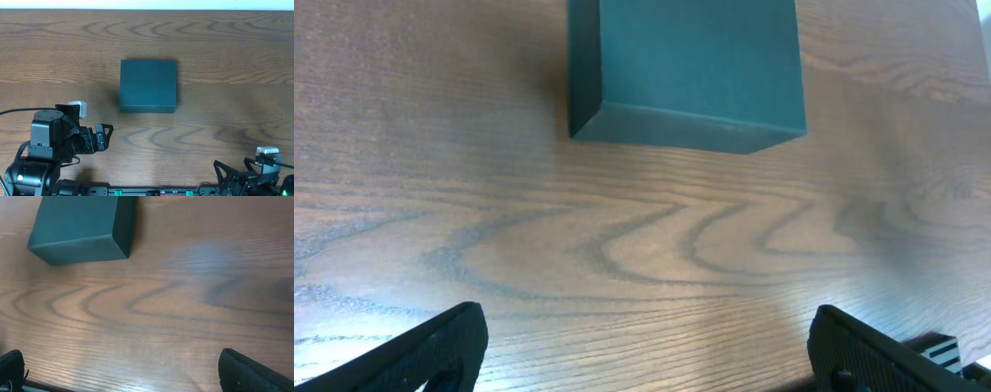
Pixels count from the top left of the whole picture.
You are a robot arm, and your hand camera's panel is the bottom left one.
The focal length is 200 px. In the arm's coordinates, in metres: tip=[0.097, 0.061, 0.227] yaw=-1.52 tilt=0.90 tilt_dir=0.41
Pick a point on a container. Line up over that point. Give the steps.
Container: at (82, 222)
Spot straight below the gripper: (183, 371)
Error right in the image ≈ -0.142 m
Error up in the image ≈ 0.261 m
Image right, in the arm's axes = (cos(yaw), sin(yaw)) = (cos(-1.52), sin(-1.52)) = (0.051, -0.999)
Image up, in the arm's axes = (-sin(yaw), cos(yaw)) = (0.999, 0.051)
Move = error right × image right + error up × image up = -0.142 × (0.051, -0.999) + 0.261 × (0.999, 0.051) = (0.253, 0.155) m
New position = tip + move = (0.097, 0.061) + (0.253, 0.155) = (0.350, 0.216) m
Distance to move = √(0.253² + 0.155²) = 0.297 m
Lined up already (within 0.02 m)? 0.297 ≥ 0.02, so no
